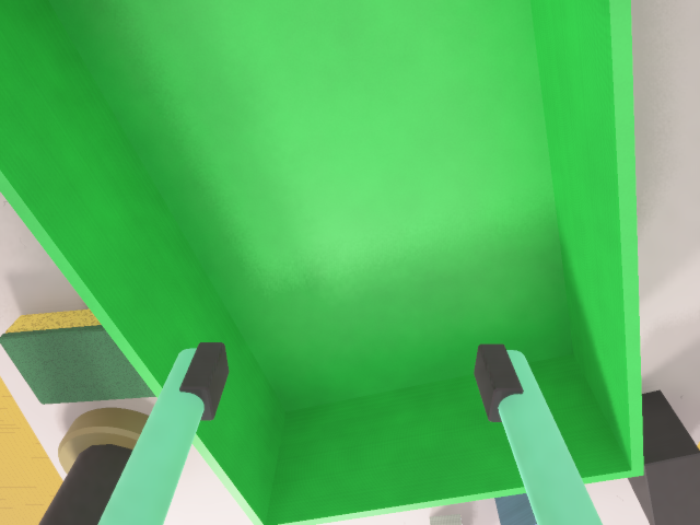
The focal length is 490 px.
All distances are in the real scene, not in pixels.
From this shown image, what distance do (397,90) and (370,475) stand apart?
214 millimetres

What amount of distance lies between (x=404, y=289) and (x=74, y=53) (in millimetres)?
205

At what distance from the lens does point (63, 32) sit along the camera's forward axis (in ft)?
0.726

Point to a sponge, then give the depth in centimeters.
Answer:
(71, 359), 30.4 centimeters

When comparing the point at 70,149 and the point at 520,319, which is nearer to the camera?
the point at 70,149

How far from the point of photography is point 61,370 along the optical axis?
30.9cm

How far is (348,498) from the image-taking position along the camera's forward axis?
0.282m

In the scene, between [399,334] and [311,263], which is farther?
[399,334]

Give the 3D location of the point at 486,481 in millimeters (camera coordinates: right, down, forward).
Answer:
(73, 117, 263)

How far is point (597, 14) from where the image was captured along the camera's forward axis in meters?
0.146

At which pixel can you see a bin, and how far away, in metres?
[345, 225], 0.271 metres

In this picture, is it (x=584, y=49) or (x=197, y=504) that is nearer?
(x=584, y=49)

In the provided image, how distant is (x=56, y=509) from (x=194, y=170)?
239 millimetres

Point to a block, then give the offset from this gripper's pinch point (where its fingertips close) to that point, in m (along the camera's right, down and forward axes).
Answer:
(667, 466), offset (0.191, 0.095, 0.153)

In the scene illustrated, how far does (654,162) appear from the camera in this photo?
249mm

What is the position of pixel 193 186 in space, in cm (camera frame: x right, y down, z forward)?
(-8.4, -4.0, 26.2)

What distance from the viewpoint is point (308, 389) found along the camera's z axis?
0.341 metres

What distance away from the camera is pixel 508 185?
0.255m

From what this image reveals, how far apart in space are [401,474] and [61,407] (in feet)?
0.845

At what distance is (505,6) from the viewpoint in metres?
0.211
